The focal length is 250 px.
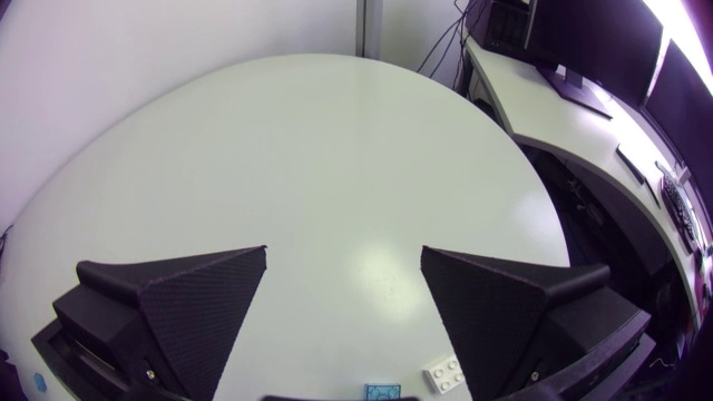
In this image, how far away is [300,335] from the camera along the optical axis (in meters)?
0.222

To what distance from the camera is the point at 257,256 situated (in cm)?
10.0

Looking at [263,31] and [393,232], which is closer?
[393,232]

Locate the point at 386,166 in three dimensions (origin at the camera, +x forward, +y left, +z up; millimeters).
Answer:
(358, -55, 30)

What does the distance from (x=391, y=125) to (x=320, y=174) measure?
156 millimetres

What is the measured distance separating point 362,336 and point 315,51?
81.7cm

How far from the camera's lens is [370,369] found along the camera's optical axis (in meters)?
0.200

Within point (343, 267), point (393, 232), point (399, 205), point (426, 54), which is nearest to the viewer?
point (343, 267)

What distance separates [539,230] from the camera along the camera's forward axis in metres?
0.287

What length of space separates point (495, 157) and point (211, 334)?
43.6cm

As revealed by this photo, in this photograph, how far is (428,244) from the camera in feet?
0.932

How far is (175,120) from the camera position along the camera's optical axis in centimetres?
44.8

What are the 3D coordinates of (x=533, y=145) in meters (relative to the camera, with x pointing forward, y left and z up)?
(0.421, -0.388, 0.088)

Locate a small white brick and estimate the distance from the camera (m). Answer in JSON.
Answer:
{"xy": [448, 373], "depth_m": 0.176}

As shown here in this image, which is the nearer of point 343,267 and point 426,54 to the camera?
point 343,267

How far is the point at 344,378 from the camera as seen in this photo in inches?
7.66

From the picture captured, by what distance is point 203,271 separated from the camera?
6.2 centimetres

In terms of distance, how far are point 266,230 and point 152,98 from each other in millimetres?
592
